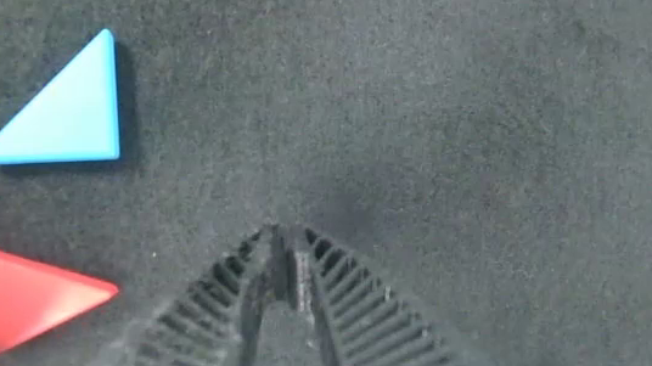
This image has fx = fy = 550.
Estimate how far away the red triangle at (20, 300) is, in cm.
14.3
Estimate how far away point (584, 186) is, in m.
0.178
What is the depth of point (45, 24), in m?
0.150
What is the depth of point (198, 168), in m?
0.157
